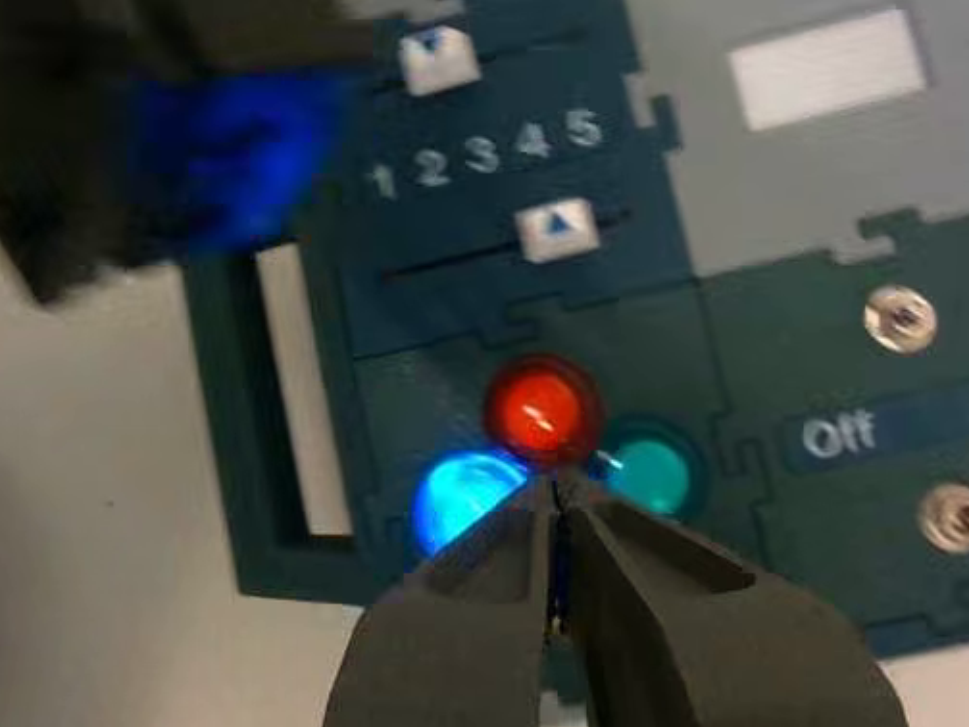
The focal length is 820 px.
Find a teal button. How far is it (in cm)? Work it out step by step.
Position in the image: (650, 477)
Edge pixels: (611, 453), (687, 491)
Size in the image = √((687 - 611)² + (491 - 453)²) = 85 px
True size ≈ 2.2 cm
Distance = focal length × true size / size in the image = 820 × 2.2 / 85 = 21.2 cm
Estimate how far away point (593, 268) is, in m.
0.23
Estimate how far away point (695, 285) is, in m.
0.22
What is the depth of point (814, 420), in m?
0.21
